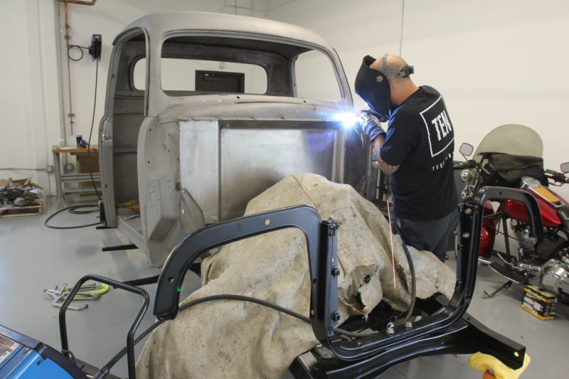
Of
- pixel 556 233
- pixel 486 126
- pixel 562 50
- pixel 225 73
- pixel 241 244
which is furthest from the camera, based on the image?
pixel 225 73

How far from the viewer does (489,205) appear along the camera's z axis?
4262mm

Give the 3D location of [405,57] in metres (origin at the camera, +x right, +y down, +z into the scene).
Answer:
(1.99, -2.17, 6.19)

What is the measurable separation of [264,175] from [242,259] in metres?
0.94

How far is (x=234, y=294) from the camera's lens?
184cm

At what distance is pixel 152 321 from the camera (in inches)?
120

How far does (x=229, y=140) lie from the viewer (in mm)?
2602

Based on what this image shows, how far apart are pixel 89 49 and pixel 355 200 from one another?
745cm

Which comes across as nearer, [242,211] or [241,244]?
[241,244]

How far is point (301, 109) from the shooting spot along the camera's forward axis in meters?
2.85

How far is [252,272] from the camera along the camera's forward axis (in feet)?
6.24

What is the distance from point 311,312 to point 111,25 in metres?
8.29

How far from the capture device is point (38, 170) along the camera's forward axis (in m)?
7.30

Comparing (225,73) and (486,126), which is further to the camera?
(225,73)

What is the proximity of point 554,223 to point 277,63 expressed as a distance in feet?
10.1

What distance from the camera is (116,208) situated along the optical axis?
4.01 m

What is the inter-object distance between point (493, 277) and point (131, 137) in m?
4.31

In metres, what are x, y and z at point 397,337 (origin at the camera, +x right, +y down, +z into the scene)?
(0.51, 0.66, 1.68)

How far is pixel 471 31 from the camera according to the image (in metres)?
5.14

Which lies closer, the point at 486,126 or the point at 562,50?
the point at 562,50

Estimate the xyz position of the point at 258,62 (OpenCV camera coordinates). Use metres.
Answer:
(-0.28, -1.38, 4.09)

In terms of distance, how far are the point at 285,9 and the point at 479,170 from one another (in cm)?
709

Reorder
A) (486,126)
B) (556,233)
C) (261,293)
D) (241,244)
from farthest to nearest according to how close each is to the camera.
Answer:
(486,126), (556,233), (241,244), (261,293)
